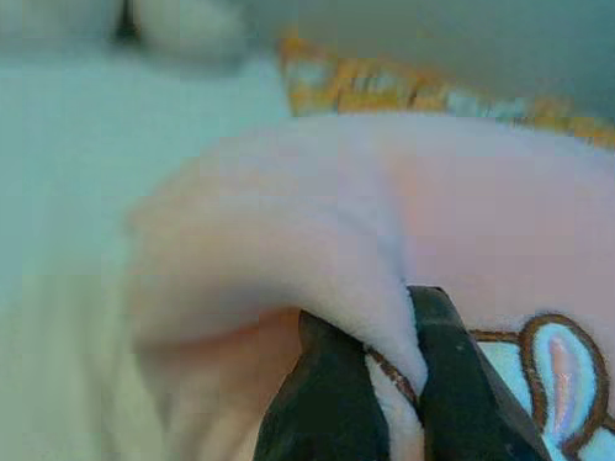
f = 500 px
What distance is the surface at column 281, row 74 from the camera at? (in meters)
About 0.945 m.
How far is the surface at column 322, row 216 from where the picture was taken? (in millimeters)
Estimated at 82 mm.
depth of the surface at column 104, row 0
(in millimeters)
Around 875 mm.
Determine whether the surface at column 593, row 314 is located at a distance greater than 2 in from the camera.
Yes
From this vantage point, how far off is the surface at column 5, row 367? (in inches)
Approximately 13.1 in.
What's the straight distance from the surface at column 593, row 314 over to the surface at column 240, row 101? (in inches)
roughly 30.3 in
